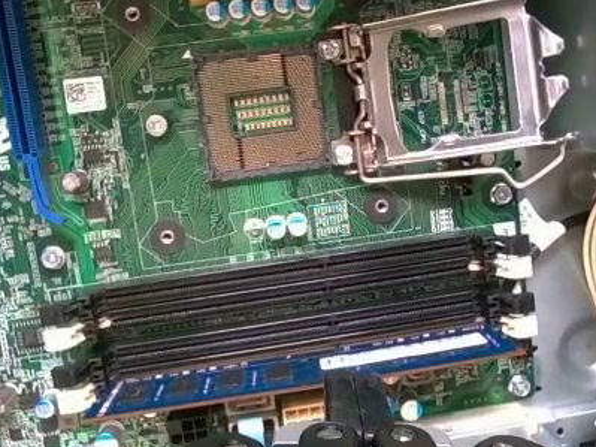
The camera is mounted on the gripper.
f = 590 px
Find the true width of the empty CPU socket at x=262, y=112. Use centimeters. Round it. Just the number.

4

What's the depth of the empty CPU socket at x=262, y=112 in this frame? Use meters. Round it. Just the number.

0.20

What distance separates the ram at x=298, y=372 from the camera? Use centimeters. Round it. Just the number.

19

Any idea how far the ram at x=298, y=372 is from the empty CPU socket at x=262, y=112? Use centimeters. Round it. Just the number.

9

